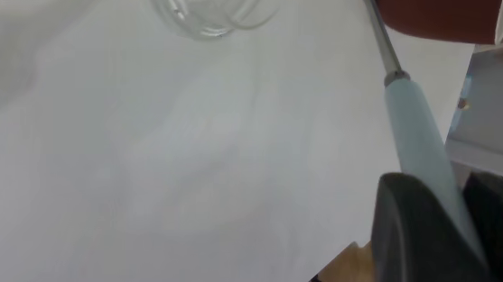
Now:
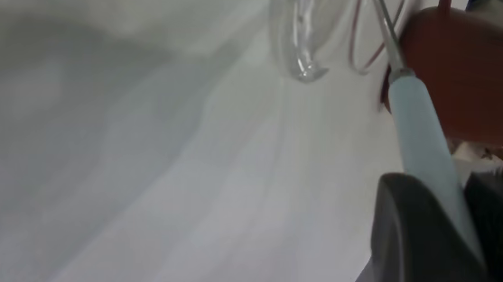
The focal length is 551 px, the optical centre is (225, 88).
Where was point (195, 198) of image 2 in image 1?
[123, 100]
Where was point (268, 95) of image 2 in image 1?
[187, 14]
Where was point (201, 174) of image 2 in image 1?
[123, 81]
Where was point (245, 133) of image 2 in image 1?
[167, 48]
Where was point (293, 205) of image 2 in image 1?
[268, 114]
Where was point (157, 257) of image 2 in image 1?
[94, 145]
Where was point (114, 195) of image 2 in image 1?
[25, 93]
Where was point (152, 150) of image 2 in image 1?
[54, 60]
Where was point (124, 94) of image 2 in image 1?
[5, 17]
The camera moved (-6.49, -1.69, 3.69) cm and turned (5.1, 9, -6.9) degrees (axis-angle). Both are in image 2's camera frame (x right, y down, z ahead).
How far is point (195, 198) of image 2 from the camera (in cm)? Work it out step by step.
In image 1: (123, 100)
Lens distortion: small
With the camera's turn undone = (123, 100) rotated by (-5.1, -9, 6.9) degrees = (26, 132)
Shift in x = 26 - 195 = -169 px
Pixels from centre = 26 - 225 = -199 px
Depth = (focal length * move right - pixels from centre * move ahead) / shift = (551 * (-6.49) - (-199) * 3.69) / (-169) = (-3575.99 - (-734.31)) / (-169) = -2841.68 / (-169) = 16.8 cm
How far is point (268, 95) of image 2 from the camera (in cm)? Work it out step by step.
In image 1: (187, 14)
Lens distortion: small
With the camera's turn undone = (187, 14) rotated by (-5.1, -9, 6.9) degrees = (106, 53)
Shift in x = 106 - 268 = -162 px
Pixels from centre = 106 - 225 = -119 px
Depth = (focal length * move right - pixels from centre * move ahead) / shift = (551 * (-6.49) - (-119) * 3.69) / (-162) = (-3575.99 - (-439.11)) / (-162) = -3136.88 / (-162) = 19.4 cm
